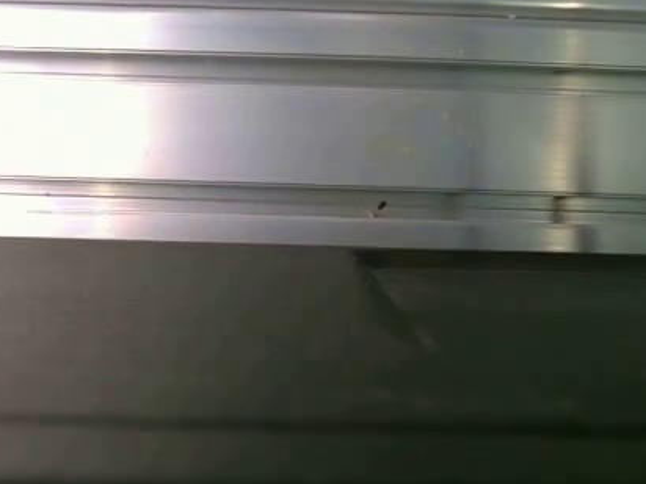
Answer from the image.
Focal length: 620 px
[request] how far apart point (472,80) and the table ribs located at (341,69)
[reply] 4.3 centimetres.
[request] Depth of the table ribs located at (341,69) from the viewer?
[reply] 19.6 centimetres.
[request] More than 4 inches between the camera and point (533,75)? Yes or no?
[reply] Yes.
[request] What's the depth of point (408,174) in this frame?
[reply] 20.3 centimetres.
